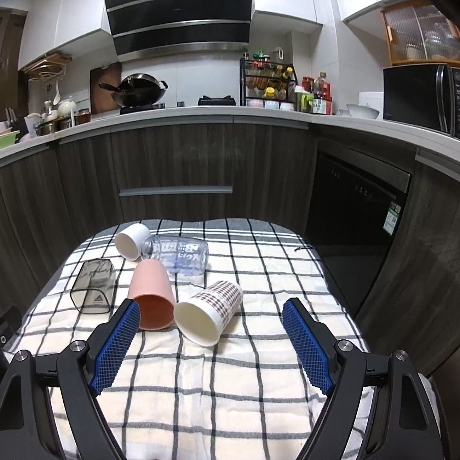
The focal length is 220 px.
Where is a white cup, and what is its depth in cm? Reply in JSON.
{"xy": [130, 240], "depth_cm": 43.0}
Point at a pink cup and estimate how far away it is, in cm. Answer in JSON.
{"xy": [149, 288], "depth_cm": 28.8}
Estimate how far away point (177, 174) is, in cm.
101.2
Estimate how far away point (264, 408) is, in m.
0.20
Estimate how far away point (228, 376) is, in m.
0.24
